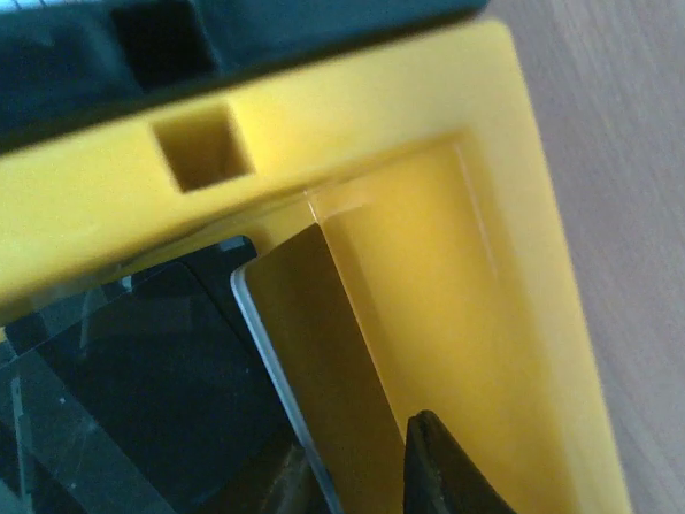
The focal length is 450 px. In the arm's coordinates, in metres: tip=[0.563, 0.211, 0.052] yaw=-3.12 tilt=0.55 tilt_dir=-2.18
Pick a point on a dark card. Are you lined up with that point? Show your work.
Dark card: pixel (305, 345)
Where the gripper would land: (359, 417)
Offset right in the picture: about -0.013 m
Offset up in the picture: about 0.018 m
Picture right, in the arm's axes = (cos(yaw), sin(yaw)) = (cos(-3.12), sin(-3.12)) = (-1.000, -0.022)
Picture up, in the arm's axes = (-sin(yaw), cos(yaw)) = (0.022, -1.000)
Move = offset right * picture right + offset up * picture up = -0.013 * (-1.000, -0.022) + 0.018 * (0.022, -1.000) = (0.013, -0.018) m
Target = tip + move = (0.563, 0.211) + (0.013, -0.018) = (0.576, 0.193) m
Distance to move = sqrt(0.013^2 + (-0.018)^2) = 0.022 m
Lined up (within 0.02 m)? 0.022 >= 0.02, so no
